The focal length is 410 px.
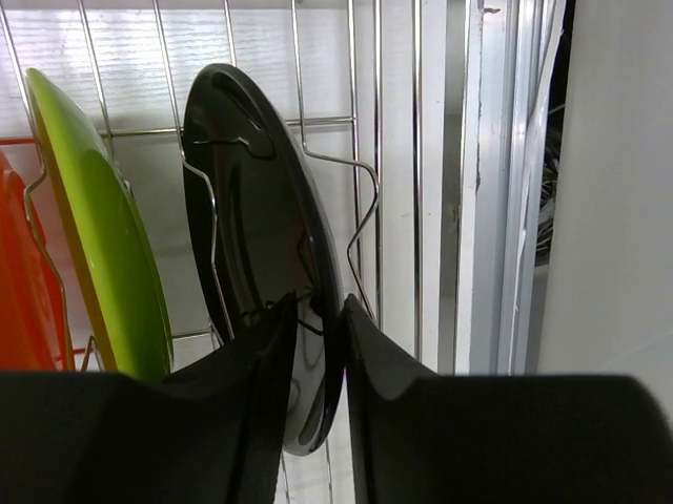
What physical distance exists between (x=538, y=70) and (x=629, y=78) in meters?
0.056

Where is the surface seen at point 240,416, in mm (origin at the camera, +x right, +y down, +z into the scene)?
(-17, 28, 72)

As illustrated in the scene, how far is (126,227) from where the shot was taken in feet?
0.363

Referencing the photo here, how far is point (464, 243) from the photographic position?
0.922 ft

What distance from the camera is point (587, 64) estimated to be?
0.292 meters

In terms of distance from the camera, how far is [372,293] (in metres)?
0.275

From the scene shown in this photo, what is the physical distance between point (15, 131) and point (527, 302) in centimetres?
37.7

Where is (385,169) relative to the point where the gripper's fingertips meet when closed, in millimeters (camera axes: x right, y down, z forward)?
(36, -70, 101)

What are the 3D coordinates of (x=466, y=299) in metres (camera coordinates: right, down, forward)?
(0.093, 0.030, 0.296)

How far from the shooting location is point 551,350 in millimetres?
371

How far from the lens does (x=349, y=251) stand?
0.856 ft

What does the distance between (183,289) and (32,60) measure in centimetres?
13.5

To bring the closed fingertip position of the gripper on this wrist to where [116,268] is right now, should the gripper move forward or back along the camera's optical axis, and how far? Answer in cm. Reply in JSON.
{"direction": "back", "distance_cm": 5.0}

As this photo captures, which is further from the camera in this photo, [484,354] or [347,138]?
[484,354]

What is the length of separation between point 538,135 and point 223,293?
26.2 cm

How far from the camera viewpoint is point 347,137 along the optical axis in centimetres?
23.9

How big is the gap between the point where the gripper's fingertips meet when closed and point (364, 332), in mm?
46

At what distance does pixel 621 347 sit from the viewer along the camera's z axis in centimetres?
29.6

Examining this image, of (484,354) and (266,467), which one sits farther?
(484,354)

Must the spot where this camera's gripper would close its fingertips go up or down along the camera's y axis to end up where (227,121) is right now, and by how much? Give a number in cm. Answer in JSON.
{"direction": "up", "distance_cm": 7.5}

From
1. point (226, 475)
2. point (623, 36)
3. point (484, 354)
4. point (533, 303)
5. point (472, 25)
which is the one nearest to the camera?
point (226, 475)

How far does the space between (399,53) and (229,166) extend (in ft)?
0.394

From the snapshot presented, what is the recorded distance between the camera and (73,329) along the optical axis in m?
0.234

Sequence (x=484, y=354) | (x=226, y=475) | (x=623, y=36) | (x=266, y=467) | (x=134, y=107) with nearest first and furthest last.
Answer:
(x=226, y=475) < (x=266, y=467) < (x=134, y=107) < (x=623, y=36) < (x=484, y=354)

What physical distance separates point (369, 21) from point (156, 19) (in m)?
0.109

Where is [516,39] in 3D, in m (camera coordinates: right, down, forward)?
(0.117, -0.143, 0.265)
